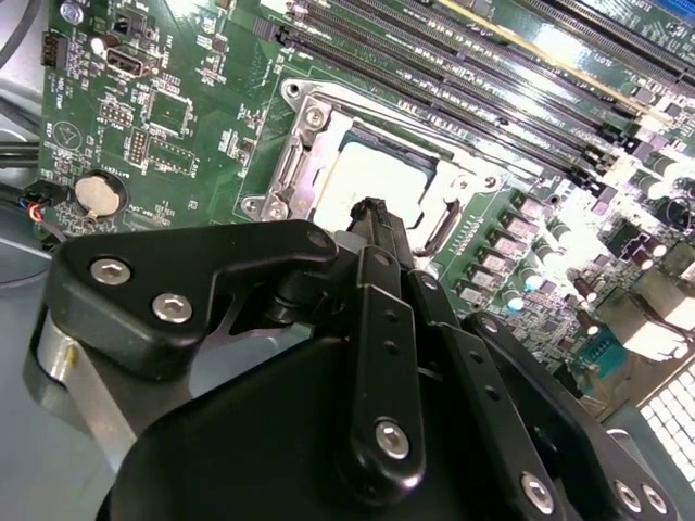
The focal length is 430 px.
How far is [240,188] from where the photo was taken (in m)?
0.199

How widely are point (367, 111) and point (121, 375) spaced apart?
0.459ft

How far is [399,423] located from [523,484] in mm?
21

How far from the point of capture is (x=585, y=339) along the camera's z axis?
23.8 cm

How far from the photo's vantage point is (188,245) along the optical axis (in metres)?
0.089

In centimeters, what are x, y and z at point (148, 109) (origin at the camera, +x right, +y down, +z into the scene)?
(-8.5, -6.3, 18.2)

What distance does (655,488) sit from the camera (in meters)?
0.086

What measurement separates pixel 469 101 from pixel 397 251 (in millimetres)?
76

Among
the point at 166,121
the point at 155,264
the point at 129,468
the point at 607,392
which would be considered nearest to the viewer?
the point at 129,468

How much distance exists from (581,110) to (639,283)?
99 millimetres

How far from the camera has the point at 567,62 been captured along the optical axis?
166mm

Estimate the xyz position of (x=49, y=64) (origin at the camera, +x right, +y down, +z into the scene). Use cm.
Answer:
(-11.9, -7.7, 17.0)

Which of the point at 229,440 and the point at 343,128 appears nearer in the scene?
the point at 229,440

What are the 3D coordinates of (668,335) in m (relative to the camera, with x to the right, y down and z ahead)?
(0.150, 0.037, 0.198)

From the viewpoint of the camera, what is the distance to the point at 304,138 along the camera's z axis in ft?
0.600

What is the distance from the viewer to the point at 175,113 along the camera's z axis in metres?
0.183

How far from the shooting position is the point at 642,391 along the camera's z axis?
0.213 metres

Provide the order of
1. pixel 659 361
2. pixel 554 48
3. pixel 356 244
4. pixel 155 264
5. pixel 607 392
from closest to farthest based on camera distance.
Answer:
pixel 155 264, pixel 356 244, pixel 554 48, pixel 659 361, pixel 607 392

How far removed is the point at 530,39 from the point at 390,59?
0.054 m

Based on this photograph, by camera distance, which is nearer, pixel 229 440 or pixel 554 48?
pixel 229 440

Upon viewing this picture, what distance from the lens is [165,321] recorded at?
7.0cm

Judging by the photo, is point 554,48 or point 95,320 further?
point 554,48

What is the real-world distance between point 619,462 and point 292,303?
0.080 metres
